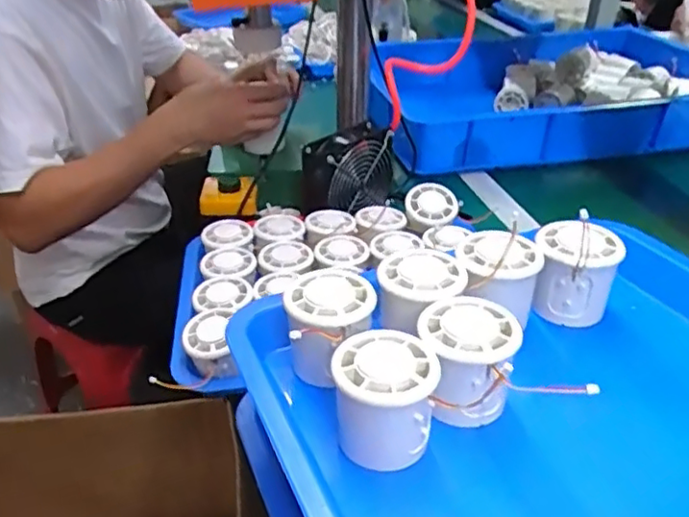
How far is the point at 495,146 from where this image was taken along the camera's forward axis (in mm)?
972

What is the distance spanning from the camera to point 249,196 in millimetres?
776

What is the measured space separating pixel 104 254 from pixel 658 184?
91.5 centimetres

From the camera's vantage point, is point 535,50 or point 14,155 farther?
point 535,50

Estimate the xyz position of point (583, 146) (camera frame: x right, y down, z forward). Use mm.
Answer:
(371, -174, 1016)

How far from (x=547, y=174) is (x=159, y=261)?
0.661m

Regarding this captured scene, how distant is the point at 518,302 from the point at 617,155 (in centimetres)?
69.7

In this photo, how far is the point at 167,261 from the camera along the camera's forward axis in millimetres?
1106

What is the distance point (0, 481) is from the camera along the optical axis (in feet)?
3.219

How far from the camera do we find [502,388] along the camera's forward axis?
1.242ft

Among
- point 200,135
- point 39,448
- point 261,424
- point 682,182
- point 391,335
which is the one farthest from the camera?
point 682,182

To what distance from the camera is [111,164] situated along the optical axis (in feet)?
2.490

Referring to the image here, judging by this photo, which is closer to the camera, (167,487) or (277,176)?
(277,176)

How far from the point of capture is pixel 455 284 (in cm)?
40.9

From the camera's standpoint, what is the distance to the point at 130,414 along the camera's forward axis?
974mm

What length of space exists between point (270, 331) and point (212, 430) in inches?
25.52

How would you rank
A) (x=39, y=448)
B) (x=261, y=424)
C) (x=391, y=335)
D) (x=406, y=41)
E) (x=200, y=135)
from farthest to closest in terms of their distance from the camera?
1. (x=406, y=41)
2. (x=39, y=448)
3. (x=200, y=135)
4. (x=261, y=424)
5. (x=391, y=335)

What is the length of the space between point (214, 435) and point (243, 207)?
0.434 m

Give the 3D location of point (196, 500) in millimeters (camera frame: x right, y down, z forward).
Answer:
(-253, 413, 1076)

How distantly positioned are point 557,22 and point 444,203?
4.074 feet

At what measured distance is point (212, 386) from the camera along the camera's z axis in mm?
537

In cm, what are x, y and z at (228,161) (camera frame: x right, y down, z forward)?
(-16.5, -13.7, 89.7)
